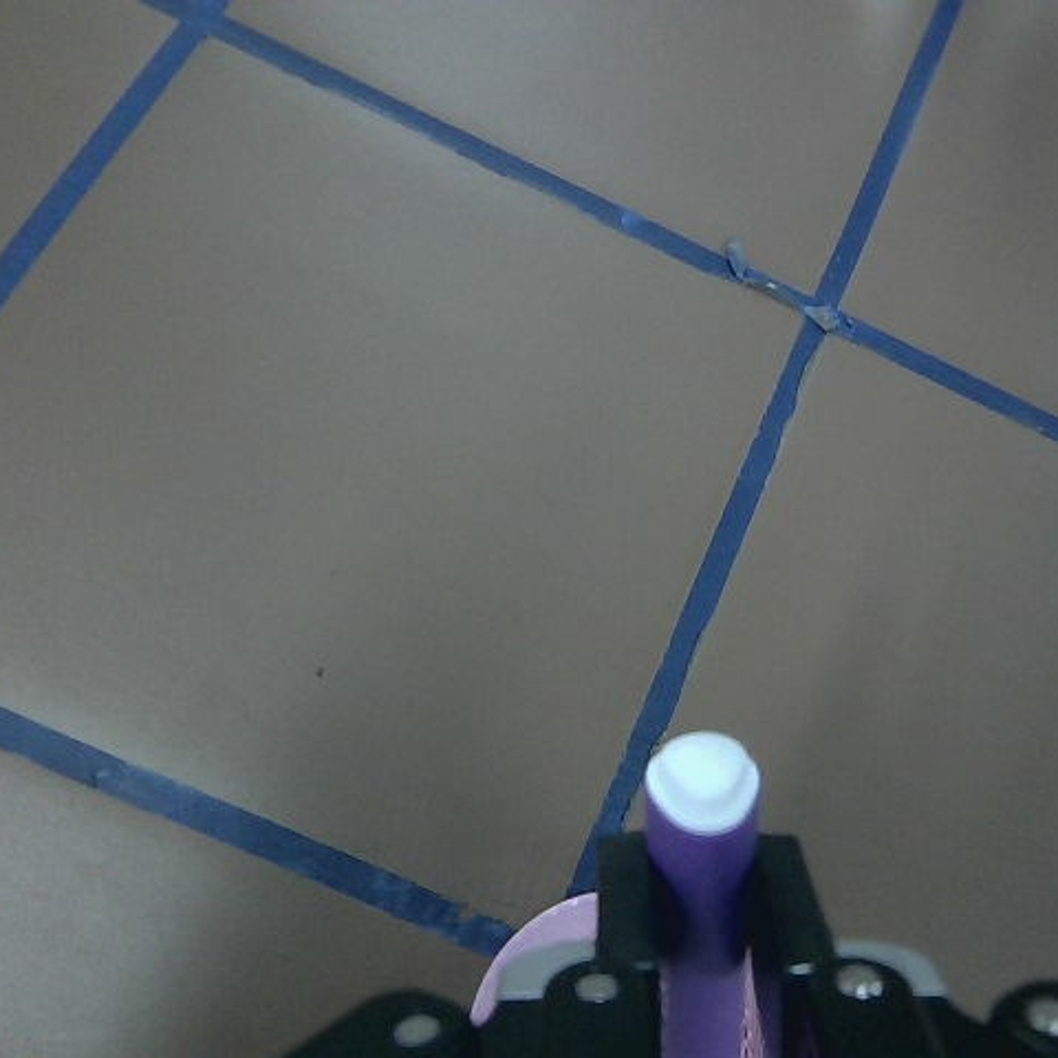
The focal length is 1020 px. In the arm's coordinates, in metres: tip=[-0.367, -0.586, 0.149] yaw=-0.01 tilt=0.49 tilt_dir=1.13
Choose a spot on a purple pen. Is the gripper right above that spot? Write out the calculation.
Purple pen: at (695, 884)
Spot straight below the gripper: (698, 899)
Error right in the picture ≈ -0.004 m
Error up in the picture ≈ 0.003 m
Picture right, in the arm's axes = (cos(yaw), sin(yaw)) = (cos(-0.01), sin(-0.01)) = (1.000, -0.010)
Picture up, in the arm's axes = (-sin(yaw), cos(yaw)) = (0.010, 1.000)
Move = error right · picture right + error up · picture up = -0.004 · (1.000, -0.010) + 0.003 · (0.010, 1.000) = (-0.004, 0.003) m
New position = tip + move = (-0.367, -0.586) + (-0.004, 0.003) = (-0.371, -0.583) m
Length of the move = √((-0.004)² + 0.003²) = 0.005 m
Lined up (within 0.02 m)? 0.005 < 0.02, so yes
